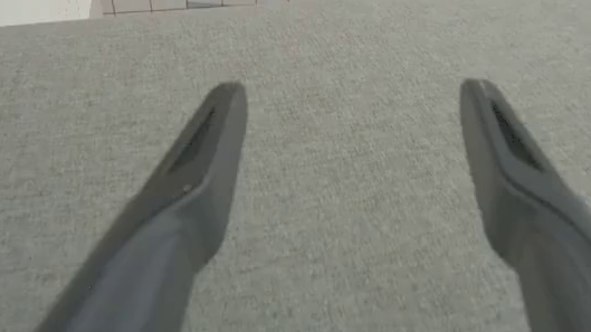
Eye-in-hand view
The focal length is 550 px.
Input: Seen from the camera, which is farther off, pixel (7, 155) or pixel (522, 248)?
Output: Pixel (7, 155).
Input: Can you measure pixel (427, 77) to pixel (339, 247)?
Output: Approx. 9.0 centimetres.
Input: How far off is pixel (229, 302) from whoever took this picture?
Output: Approx. 14.1 centimetres.
